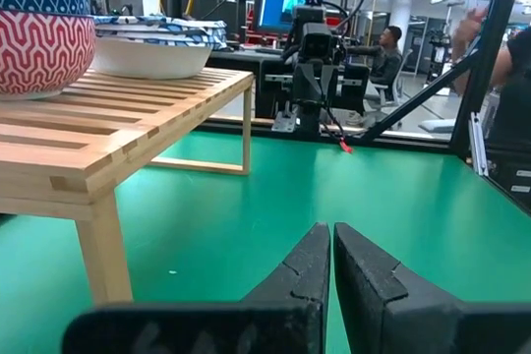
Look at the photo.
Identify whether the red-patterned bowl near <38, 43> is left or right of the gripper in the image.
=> Confirmed: left.
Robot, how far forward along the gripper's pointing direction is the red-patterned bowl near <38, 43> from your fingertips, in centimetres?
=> About 11.1 cm along the axis.
